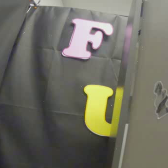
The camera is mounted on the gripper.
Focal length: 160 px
[request] Checking: how far is point (x=98, y=155) from point (x=5, y=143) in cm? Digits only.
[reply] 60.2
[request] Am I right that point (x=5, y=143) is closer to the camera than point (x=75, y=17), or not? (Y/N)
[reply] Y.
[request] Length of the straight line joining point (x=22, y=132) and point (x=104, y=51) in cm? Digits only.
[reply] 78.3
[request] Check which of point (x=22, y=132) and point (x=92, y=38) is farther from the camera.
[reply] point (x=92, y=38)
[request] Estimate the distance from the camera to point (x=63, y=156). I need it in cm. Digits only.
[reply] 87.0
[request] How far is point (x=104, y=51) from me, looking through this camera in cm? Digits only.
[reply] 99.8
[request] What distance separates point (x=98, y=155) from the camera in cm? Digits only.
[reply] 88.0
[request] Based on this photo, what's the distance between point (x=75, y=17) and point (x=92, y=38) in cm? Digits only.
[reply] 23.2
